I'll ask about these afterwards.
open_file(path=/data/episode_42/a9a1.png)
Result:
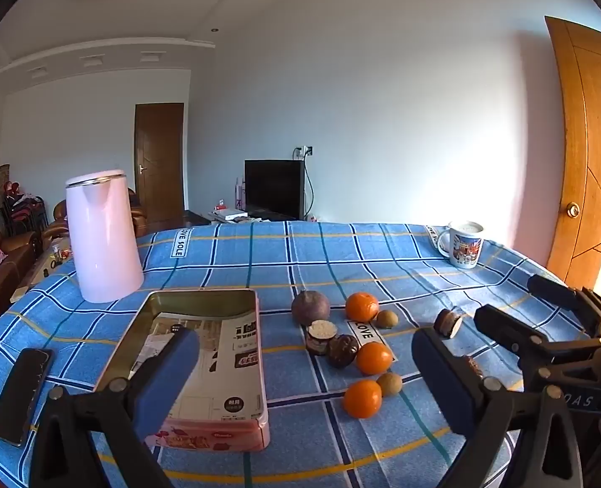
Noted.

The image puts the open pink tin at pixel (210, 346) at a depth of 27.5 cm.
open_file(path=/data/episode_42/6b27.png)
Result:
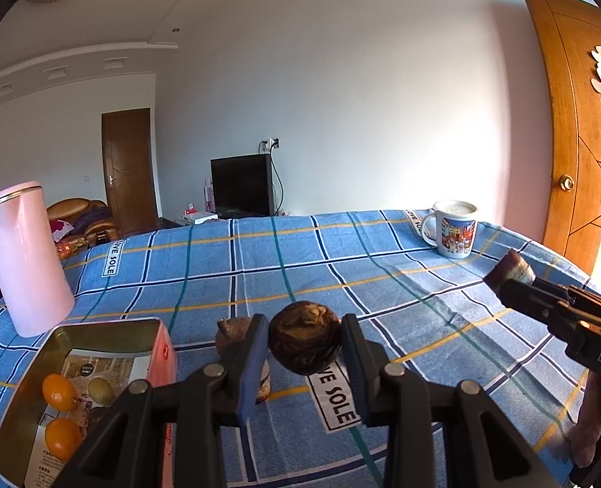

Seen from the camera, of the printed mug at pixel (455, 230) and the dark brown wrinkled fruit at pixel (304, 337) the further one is the printed mug.
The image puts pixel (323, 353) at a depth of 11.1 cm.
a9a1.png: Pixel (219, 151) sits 302.0 cm from the camera.
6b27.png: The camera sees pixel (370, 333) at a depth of 25.3 cm.
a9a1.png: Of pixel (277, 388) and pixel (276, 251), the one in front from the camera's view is pixel (277, 388).
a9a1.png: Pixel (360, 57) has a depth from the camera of 133.5 cm.
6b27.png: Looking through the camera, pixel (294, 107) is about 154.5 cm away.
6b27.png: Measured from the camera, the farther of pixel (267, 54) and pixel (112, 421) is pixel (267, 54).
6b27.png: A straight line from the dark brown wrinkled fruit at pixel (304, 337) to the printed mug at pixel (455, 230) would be 42.3 cm long.
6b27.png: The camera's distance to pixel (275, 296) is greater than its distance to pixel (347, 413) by 17.4 cm.
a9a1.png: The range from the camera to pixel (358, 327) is 32.6 cm.
